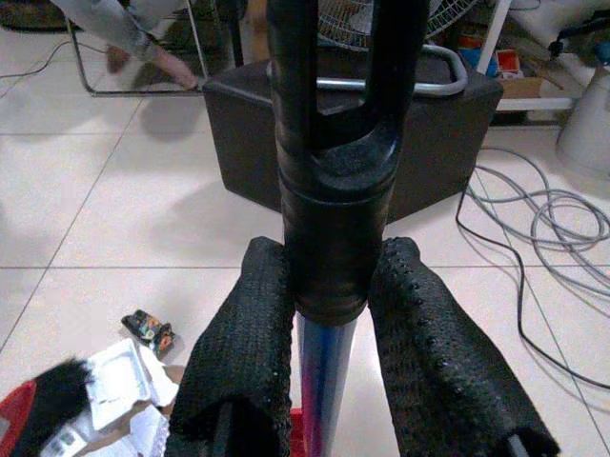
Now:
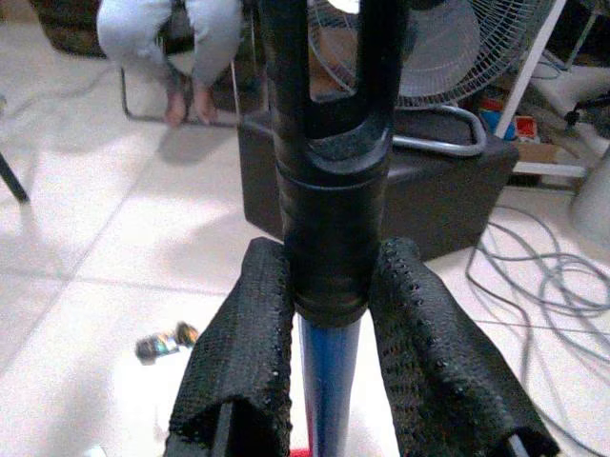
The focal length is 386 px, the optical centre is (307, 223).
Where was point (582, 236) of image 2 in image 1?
[571, 170]
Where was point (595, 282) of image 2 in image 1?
[585, 215]
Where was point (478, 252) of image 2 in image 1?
[467, 197]
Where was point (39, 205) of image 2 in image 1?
[7, 197]
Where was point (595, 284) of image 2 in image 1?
[585, 217]
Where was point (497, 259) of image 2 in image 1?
[486, 202]
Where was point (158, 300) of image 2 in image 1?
[143, 280]
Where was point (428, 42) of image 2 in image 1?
out of view
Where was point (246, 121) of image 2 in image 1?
[214, 82]
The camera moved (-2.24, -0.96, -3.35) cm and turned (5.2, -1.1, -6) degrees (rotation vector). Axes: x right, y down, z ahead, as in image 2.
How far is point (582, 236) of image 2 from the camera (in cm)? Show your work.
Match in image 1: (571, 170)
Lens distortion: small
Corrected for the turn = (571, 170) rotated by (-5.2, 1.1, 6) degrees = (583, 233)
Parallax in y = 233 − 236 = -3 px, too small to triangulate
Depth by eye ≈ 108.6 cm
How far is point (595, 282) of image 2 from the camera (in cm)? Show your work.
Match in image 1: (585, 215)
Lens distortion: small
Corrected for the turn = (585, 215) rotated by (-5.2, 1.1, 6) degrees = (595, 280)
Parallax in y = 280 − 282 = -2 px, too small to triangulate
Depth by eye ≈ 96.5 cm
